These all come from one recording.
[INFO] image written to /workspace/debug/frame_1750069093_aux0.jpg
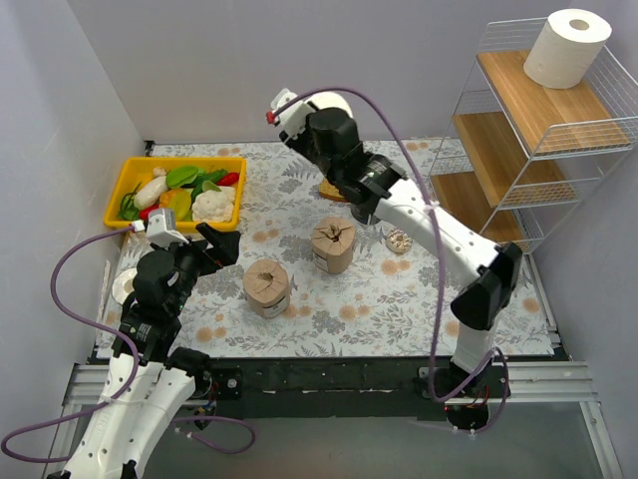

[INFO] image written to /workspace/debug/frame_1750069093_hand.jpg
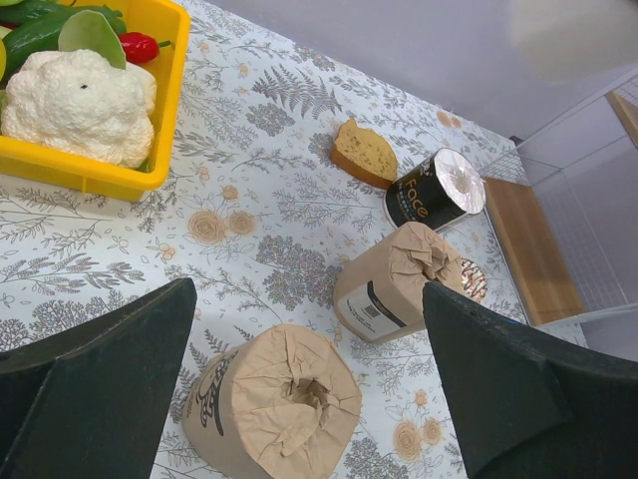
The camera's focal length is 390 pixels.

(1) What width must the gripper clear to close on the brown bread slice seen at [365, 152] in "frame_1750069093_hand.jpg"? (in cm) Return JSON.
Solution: {"result_cm": 10.8}
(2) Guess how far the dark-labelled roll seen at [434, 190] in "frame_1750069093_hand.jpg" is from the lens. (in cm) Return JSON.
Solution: {"result_cm": 50.3}
